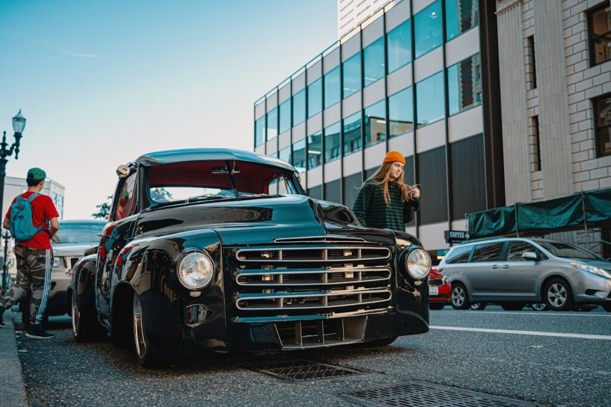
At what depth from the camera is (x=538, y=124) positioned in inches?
864

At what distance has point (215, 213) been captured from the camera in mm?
4613

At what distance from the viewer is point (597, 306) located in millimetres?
13977

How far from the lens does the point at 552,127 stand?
20828 millimetres

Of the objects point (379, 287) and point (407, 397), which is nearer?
point (407, 397)

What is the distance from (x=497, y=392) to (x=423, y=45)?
2643cm

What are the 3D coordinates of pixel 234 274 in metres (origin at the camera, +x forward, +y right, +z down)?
(3.79, -0.45, 0.45)

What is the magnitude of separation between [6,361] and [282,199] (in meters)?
2.24

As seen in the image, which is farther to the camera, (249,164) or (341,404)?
(249,164)

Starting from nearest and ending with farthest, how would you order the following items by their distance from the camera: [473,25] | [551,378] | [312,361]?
[551,378], [312,361], [473,25]

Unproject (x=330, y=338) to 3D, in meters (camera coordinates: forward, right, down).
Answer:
(4.04, 0.17, 0.91)

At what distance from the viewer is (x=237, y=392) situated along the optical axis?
127 inches

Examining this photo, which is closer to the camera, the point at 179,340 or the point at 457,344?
the point at 179,340

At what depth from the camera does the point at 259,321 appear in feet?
12.4

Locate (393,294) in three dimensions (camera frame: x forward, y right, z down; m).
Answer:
(4.34, 0.64, 0.66)

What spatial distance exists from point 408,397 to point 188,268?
152 cm

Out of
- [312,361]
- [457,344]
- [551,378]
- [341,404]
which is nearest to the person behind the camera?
[341,404]

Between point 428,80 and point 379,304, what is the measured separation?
80.3 ft

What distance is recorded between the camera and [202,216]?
4.61 m

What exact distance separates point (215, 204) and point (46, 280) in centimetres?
268

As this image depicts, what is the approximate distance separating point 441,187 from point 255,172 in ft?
70.1

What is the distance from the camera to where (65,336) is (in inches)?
267

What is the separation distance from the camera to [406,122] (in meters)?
28.7
